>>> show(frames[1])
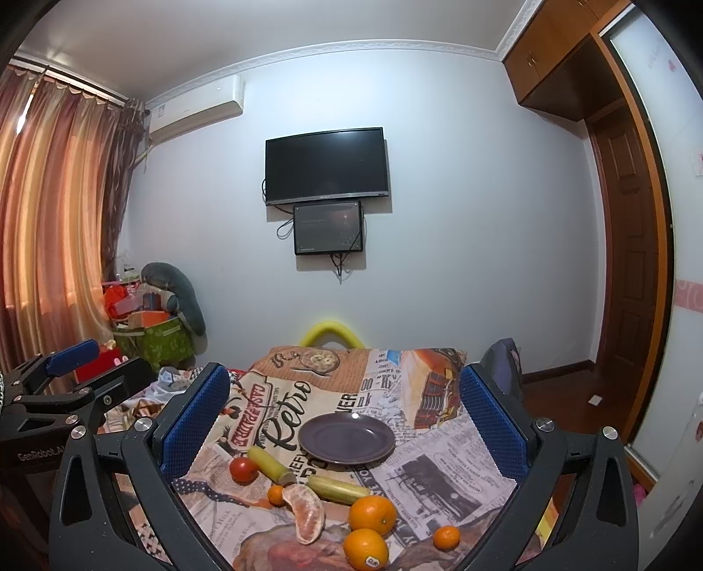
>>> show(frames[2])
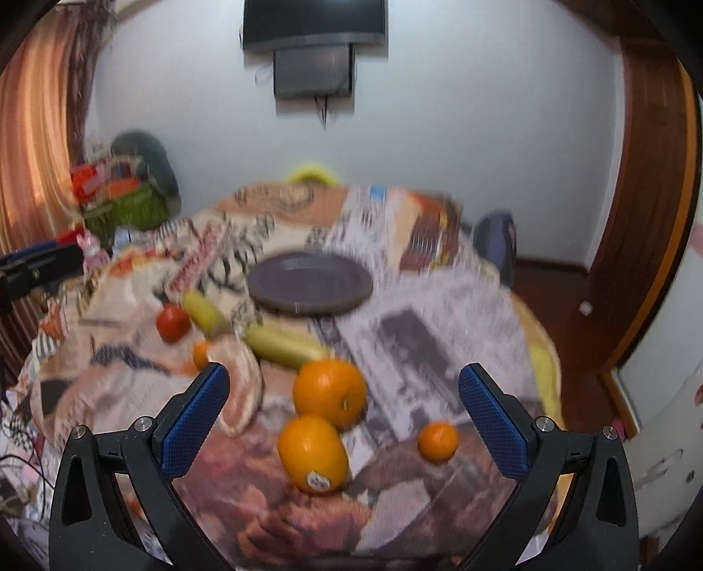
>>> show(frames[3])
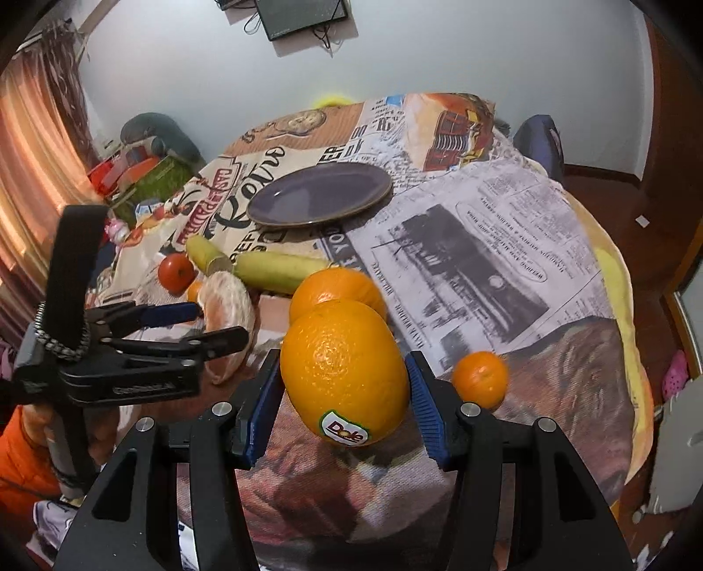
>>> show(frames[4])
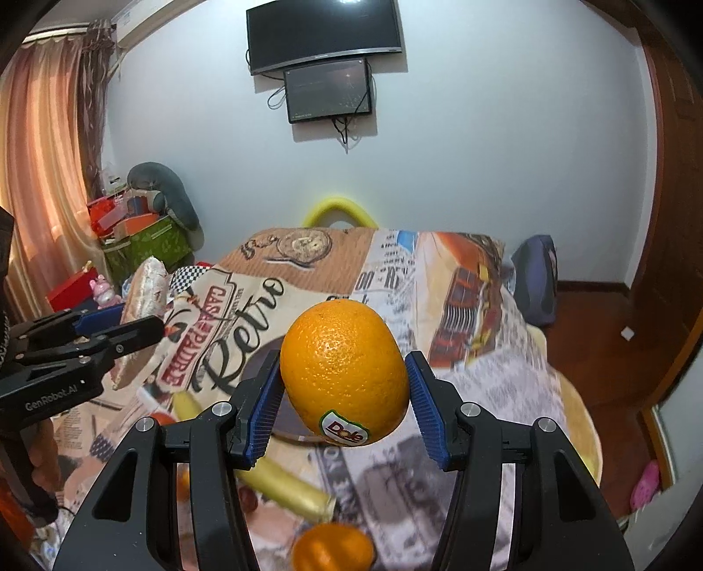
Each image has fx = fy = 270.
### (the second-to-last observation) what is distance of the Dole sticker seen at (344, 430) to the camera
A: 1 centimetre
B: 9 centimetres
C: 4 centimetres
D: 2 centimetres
B: 9 centimetres

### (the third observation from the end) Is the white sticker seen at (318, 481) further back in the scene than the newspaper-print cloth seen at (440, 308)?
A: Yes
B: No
B: No

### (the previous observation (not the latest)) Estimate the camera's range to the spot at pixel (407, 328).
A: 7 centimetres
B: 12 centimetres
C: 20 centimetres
C: 20 centimetres

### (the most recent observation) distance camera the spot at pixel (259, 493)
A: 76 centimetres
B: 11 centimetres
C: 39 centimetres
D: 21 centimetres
D: 21 centimetres

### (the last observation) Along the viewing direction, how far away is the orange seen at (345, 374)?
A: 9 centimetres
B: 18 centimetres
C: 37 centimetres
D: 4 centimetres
A: 9 centimetres

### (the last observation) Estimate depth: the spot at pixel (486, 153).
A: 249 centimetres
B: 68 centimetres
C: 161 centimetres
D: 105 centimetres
D: 105 centimetres

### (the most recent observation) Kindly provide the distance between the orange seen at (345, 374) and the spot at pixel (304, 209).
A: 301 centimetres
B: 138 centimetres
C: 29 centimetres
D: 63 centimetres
B: 138 centimetres

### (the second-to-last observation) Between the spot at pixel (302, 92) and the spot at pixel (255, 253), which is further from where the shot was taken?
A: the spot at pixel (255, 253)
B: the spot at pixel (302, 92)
B: the spot at pixel (302, 92)

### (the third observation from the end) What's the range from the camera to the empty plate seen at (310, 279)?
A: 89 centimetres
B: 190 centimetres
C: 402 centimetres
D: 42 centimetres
D: 42 centimetres

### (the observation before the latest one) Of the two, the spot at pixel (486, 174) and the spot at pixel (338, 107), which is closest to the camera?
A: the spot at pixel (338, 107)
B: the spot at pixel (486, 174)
B: the spot at pixel (486, 174)

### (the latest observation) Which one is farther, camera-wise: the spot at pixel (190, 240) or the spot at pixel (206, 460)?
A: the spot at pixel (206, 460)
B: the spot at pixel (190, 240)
B: the spot at pixel (190, 240)

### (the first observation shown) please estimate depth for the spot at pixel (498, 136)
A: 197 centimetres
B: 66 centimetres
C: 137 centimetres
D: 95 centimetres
C: 137 centimetres

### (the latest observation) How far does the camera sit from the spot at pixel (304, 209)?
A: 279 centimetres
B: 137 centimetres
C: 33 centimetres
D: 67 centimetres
B: 137 centimetres

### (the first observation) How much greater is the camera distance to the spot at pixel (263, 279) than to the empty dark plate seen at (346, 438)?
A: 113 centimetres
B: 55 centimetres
A: 113 centimetres

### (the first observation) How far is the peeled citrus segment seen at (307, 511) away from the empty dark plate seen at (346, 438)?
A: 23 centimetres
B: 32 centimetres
A: 23 centimetres

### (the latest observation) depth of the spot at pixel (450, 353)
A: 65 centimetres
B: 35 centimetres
B: 35 centimetres

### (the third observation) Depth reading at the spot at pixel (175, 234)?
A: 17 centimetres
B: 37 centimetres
B: 37 centimetres

